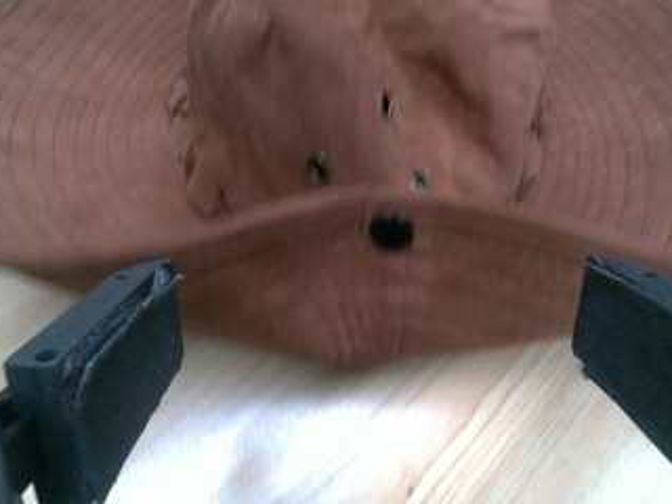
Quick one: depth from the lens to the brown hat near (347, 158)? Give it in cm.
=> about 14.8 centimeters
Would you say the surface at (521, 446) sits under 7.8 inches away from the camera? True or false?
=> true
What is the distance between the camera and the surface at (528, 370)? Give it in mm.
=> about 163 millimeters
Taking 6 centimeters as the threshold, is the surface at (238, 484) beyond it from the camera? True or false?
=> true
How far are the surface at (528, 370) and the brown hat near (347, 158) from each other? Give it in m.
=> about 0.099 meters
